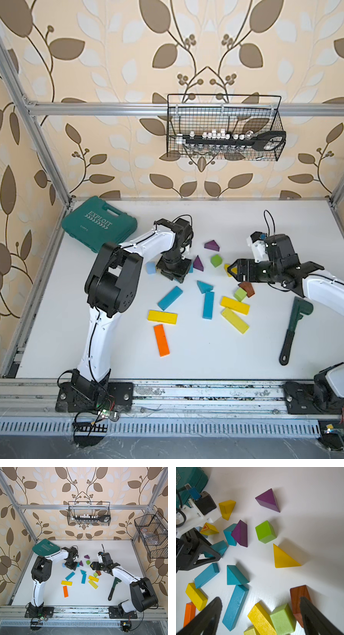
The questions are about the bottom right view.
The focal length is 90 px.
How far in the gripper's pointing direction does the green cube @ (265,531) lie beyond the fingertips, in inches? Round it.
5 in.
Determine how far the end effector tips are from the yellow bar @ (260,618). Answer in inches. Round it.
4 in, roughly.
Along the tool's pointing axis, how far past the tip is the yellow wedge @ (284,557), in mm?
77 mm or so.
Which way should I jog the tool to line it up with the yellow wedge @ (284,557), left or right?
Easy: right.
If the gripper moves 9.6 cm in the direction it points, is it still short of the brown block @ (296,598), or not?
No.
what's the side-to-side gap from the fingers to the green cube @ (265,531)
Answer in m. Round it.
Something like 0.01 m to the right.
